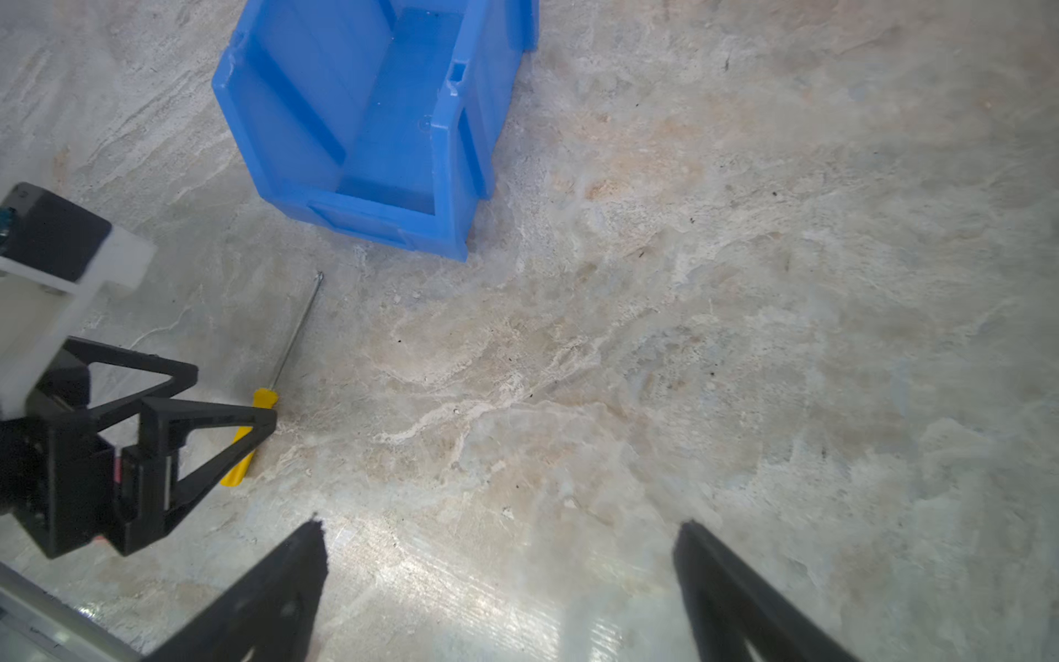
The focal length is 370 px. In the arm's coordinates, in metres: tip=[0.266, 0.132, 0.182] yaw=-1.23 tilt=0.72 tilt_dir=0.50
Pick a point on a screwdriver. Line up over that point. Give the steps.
Screwdriver: pixel (266, 396)
Going straight down, the gripper lands at: (536, 467)
Offset right in the image ≈ -0.204 m
Offset up in the image ≈ 0.048 m
Image right, in the arm's axes = (cos(yaw), sin(yaw)) = (cos(-1.23), sin(-1.23)) = (0.334, -0.942)
Image up, in the arm's axes = (-sin(yaw), cos(yaw)) = (0.942, 0.334)
Move = offset right · image right + offset up · image up = -0.204 · (0.334, -0.942) + 0.048 · (0.942, 0.334) = (-0.023, 0.208) m
Target = tip + move = (0.266, 0.132) + (-0.023, 0.208) = (0.243, 0.340) m
Length of the move = √((-0.023)² + 0.208²) = 0.209 m
Lined up already (within 0.02 m)? 0.209 ≥ 0.02, so no
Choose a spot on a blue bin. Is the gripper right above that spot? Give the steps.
Blue bin: pixel (362, 92)
Going straight down, the gripper lands at: (536, 467)
Offset right in the image ≈ -0.145 m
Offset up in the image ≈ 0.294 m
Image right, in the arm's axes = (cos(yaw), sin(yaw)) = (cos(-1.23), sin(-1.23)) = (0.334, -0.942)
Image up, in the arm's axes = (-sin(yaw), cos(yaw)) = (0.942, 0.334)
Move = offset right · image right + offset up · image up = -0.145 · (0.334, -0.942) + 0.294 · (0.942, 0.334) = (0.229, 0.235) m
Target = tip + move = (0.266, 0.132) + (0.229, 0.235) = (0.495, 0.367) m
Length of the move = √(0.229² + 0.235²) = 0.328 m
Lined up (within 0.02 m)? 0.328 ≥ 0.02, so no
